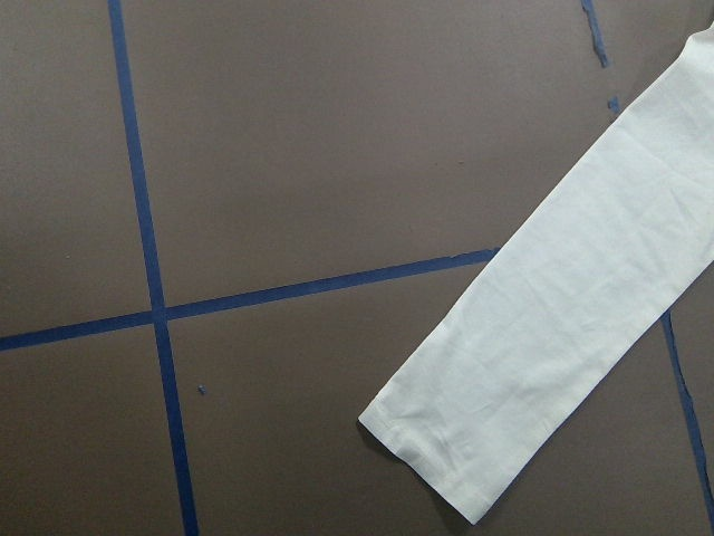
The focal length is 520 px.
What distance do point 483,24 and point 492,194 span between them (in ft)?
0.497

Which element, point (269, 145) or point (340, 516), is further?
point (269, 145)

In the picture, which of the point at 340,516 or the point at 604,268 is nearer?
the point at 340,516

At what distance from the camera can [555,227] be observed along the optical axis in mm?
430

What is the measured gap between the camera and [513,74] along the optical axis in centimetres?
44.4

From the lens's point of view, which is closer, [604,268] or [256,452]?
[256,452]

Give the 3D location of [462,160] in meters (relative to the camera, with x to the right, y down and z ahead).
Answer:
(0.087, -0.092, 0.431)

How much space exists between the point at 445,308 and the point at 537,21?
26.5 centimetres

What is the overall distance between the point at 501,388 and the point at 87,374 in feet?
1.035

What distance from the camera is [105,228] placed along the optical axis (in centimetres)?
40.1

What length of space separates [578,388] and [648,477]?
0.089 m

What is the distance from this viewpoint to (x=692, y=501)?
16.13 inches

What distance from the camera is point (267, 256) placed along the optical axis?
1.339 ft

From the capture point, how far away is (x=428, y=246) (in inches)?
16.52

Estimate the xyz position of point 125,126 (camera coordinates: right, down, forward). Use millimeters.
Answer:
(-184, -115, 412)

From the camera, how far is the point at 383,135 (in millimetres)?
428

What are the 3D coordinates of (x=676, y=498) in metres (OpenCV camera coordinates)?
(0.253, 0.180, 0.409)

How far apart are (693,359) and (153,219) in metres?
0.450

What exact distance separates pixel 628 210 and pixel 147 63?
16.34 inches

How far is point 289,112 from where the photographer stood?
42.4 cm

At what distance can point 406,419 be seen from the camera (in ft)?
1.310
